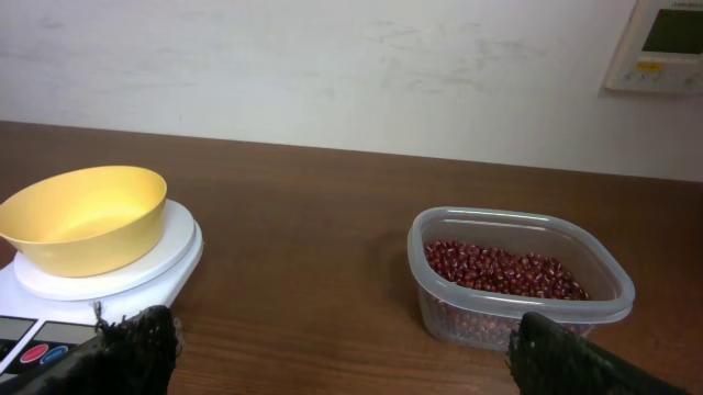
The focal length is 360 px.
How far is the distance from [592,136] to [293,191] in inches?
19.12

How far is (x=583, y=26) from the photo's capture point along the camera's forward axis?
1.637 feet

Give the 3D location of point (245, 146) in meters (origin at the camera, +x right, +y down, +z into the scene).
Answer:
(-0.178, -0.087, 0.618)

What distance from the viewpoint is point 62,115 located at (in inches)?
25.32

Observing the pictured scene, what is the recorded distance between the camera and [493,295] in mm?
238

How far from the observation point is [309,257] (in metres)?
0.376

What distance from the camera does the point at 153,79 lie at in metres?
0.595

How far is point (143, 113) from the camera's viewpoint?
0.627 m

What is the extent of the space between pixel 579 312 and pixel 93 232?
40.3 cm

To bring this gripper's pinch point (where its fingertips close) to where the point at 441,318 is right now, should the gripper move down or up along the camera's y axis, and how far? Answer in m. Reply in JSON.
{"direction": "down", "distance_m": 0.059}

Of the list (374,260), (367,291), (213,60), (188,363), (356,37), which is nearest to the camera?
(188,363)

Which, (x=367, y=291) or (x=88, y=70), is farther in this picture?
(x=88, y=70)

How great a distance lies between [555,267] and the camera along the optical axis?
31.8cm

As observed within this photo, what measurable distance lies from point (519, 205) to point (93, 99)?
72.0cm

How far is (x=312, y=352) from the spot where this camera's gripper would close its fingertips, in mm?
205

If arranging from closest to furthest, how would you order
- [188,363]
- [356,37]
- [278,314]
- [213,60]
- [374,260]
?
[188,363] → [278,314] → [374,260] → [356,37] → [213,60]

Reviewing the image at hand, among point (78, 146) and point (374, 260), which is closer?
point (374, 260)

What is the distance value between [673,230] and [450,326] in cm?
39.3

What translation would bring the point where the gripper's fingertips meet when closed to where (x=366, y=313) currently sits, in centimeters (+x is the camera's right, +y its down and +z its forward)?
(1.6, 6.8, 22.0)

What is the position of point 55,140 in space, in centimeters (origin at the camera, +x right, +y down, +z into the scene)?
(-49.6, -9.5, 59.8)

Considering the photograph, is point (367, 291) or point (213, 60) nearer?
point (367, 291)

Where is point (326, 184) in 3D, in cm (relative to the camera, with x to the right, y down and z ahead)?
(-3.1, -1.7, 51.6)

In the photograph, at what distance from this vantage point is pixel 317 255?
0.381 metres

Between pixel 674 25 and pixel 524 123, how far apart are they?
215 mm

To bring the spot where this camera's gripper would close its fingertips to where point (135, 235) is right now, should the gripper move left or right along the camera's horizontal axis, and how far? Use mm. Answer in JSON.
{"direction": "left", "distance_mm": 169}

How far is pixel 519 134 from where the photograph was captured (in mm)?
582

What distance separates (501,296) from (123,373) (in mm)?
224
